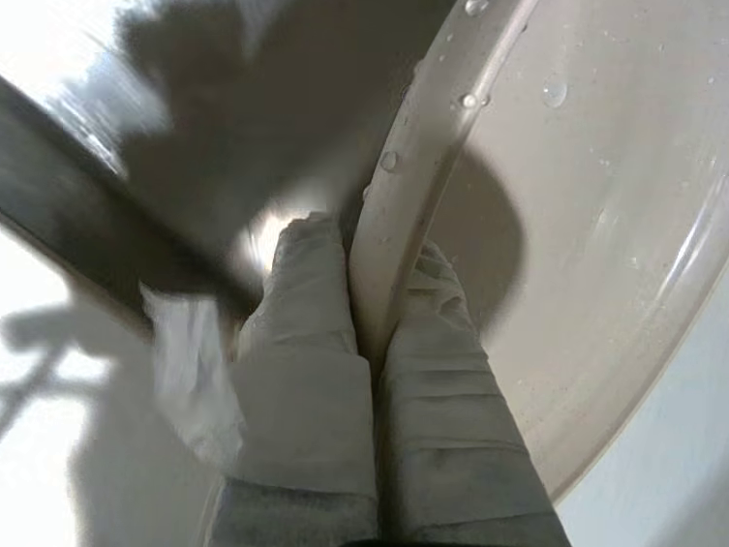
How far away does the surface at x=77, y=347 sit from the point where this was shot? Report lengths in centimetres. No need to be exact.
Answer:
20cm, roughly.
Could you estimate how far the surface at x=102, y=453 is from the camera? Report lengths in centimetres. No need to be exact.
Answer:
It's roughly 21cm from the lens.
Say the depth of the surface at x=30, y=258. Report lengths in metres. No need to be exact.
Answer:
It's roughly 0.19m from the lens.
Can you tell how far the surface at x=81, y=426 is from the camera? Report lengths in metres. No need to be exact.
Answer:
Roughly 0.20m.
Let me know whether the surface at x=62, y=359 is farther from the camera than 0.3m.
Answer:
no
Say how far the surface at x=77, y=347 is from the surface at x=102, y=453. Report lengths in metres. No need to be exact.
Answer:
Approximately 0.04m.
